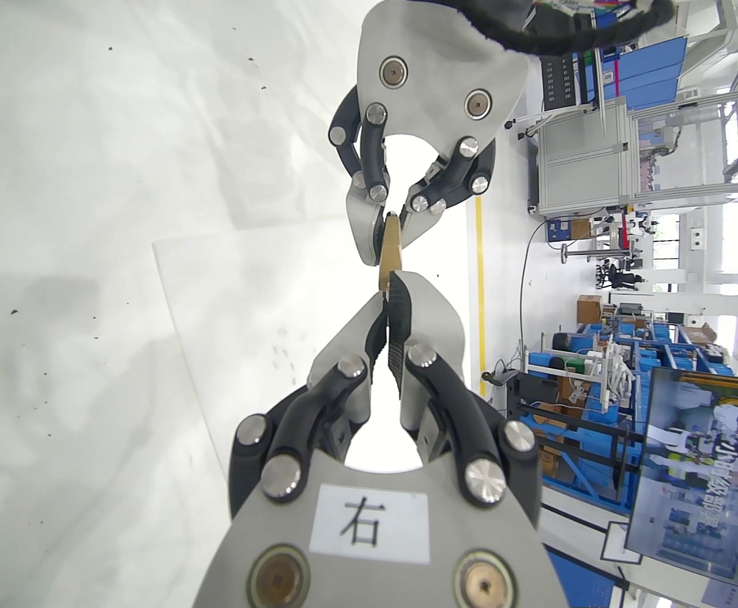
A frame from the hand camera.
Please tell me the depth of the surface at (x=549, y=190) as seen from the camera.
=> 280.8 cm from the camera.
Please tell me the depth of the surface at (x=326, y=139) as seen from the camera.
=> 26.4 cm from the camera.
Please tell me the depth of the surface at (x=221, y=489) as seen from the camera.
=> 21.2 cm from the camera.
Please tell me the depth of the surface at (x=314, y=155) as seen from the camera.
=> 25.6 cm from the camera.
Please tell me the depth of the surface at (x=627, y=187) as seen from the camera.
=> 234.7 cm from the camera.
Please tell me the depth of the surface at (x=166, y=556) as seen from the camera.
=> 18.5 cm from the camera.
